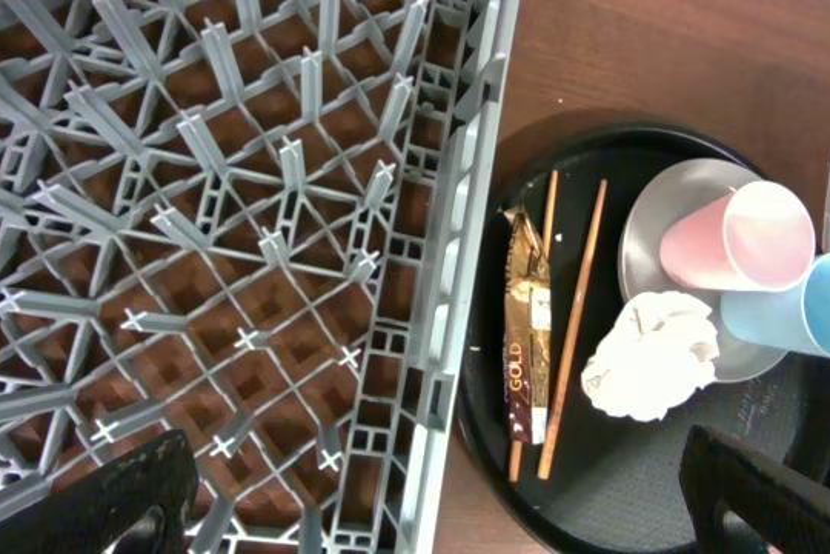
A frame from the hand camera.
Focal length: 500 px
<question>If the two vertical halves of the frame changed places, would the pink cup at (740, 246) be found to the right of the centre line?</question>
<answer>no</answer>
<question>If the robot collected items in top-down order as shown in the photo, which of the pink cup at (740, 246) or the white tissue would be collected later?</question>
<answer>the white tissue</answer>
<question>A stop to keep the pink cup at (740, 246) from being shoved away by the gripper should go on which side of the pink cup at (740, 246), left or right, in the camera's view?</question>
<answer>right</answer>
<question>If a sideways scanning beam hits the white tissue after the small pale blue cup at (818, 320), is it travelling toward the right or left?</question>
<answer>left</answer>
